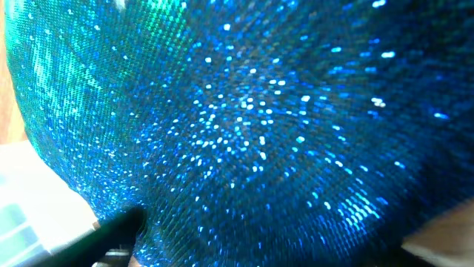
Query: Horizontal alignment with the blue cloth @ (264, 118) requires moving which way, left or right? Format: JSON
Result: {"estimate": "right"}
